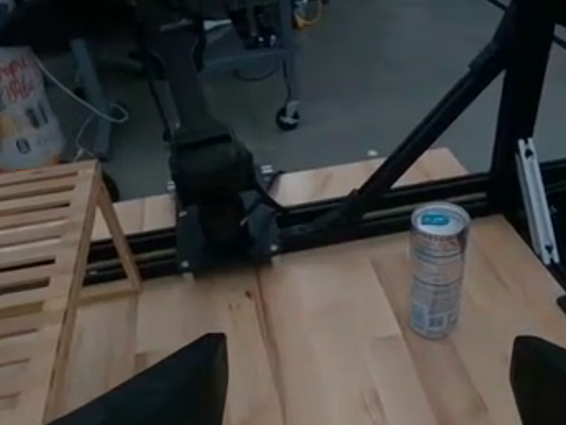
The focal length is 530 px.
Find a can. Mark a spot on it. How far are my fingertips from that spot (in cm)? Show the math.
Where the fingertips would meet: pixel (384, 365), depth ≈ 11.0 cm
Can: pixel (438, 219), depth ≈ 48.2 cm
Ahead = object depth - fingertip depth = 48.2 - 11.0 = 37.2 cm
Right of the fingertips ≈ 8.4 cm
Down from the fingertips ≈ -6.8 cm
Distance = √(ahead² + right² + down²) = √(37.2² + 8.4² + (-6.8)²) = 38.7 cm
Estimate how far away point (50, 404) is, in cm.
31.3
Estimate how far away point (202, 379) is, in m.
0.086
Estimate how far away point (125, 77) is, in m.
3.530
